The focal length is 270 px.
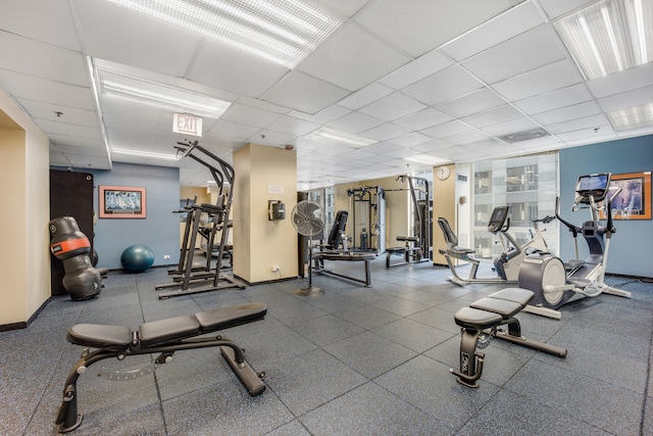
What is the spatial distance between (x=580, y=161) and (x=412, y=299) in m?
5.10

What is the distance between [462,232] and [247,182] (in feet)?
18.5

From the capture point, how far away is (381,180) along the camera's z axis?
1078cm

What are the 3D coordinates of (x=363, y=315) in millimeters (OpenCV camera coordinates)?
(499, 1299, 3637)

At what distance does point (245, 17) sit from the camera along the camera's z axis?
2.07 meters

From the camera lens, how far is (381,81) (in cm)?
299

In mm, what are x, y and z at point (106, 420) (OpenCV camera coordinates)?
(-1414, 1300, 1746)

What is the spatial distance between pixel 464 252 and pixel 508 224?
0.94m

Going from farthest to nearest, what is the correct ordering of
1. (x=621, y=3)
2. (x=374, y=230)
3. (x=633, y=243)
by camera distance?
1. (x=374, y=230)
2. (x=633, y=243)
3. (x=621, y=3)

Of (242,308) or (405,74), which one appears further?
(405,74)

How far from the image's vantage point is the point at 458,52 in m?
2.50

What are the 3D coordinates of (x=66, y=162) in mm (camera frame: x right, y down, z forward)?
(-5837, -1239, 6102)

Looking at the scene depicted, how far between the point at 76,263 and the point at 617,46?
7249mm

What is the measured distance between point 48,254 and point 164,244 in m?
3.07

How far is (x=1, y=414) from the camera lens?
1.79 m

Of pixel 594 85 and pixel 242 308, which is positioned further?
pixel 594 85

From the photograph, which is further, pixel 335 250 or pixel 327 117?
pixel 335 250

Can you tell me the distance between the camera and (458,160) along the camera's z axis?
6914 millimetres

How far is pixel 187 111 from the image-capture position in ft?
12.4

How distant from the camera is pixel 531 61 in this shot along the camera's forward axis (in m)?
2.66

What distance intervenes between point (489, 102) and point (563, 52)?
103 cm

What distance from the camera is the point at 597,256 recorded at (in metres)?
4.49

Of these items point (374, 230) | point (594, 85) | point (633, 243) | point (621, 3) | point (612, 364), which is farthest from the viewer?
point (374, 230)
